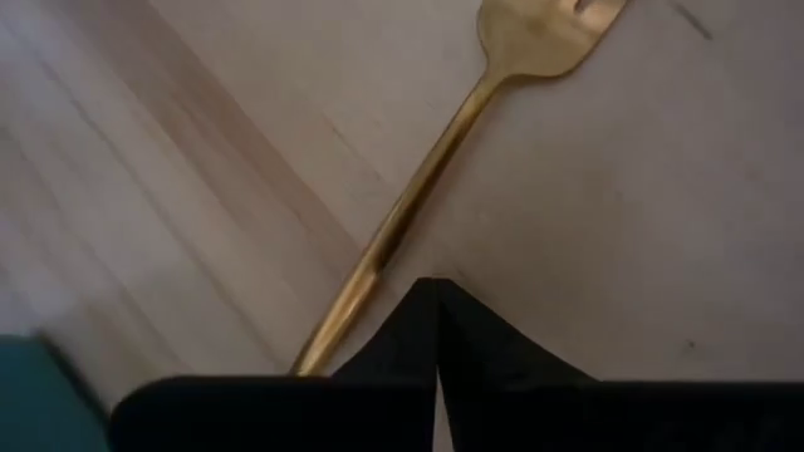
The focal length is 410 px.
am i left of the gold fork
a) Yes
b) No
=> a)
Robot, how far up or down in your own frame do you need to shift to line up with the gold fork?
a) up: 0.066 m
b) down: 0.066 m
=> a)
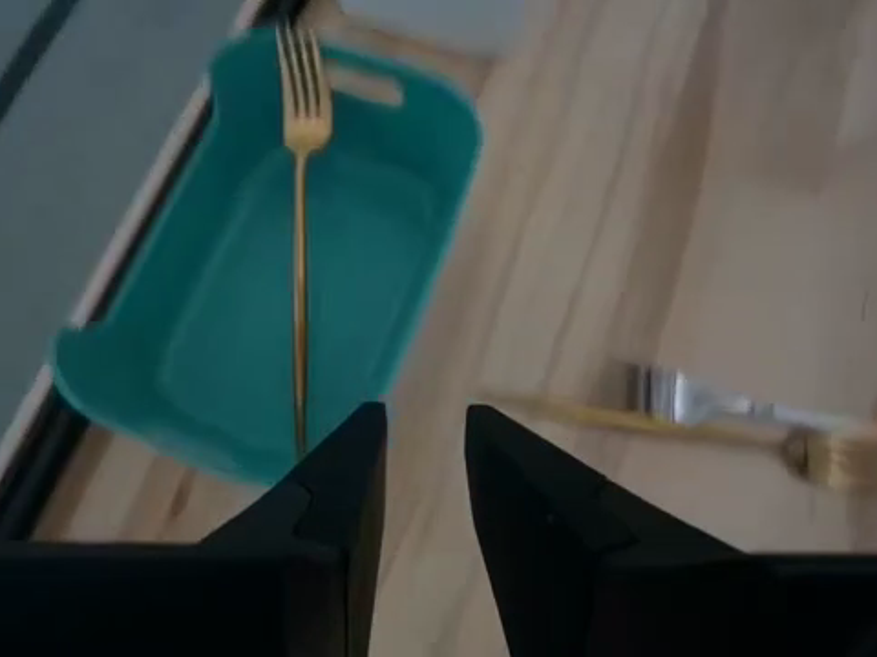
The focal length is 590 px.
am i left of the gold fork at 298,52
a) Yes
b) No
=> b)
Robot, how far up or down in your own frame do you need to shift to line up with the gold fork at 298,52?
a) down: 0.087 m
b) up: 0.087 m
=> b)
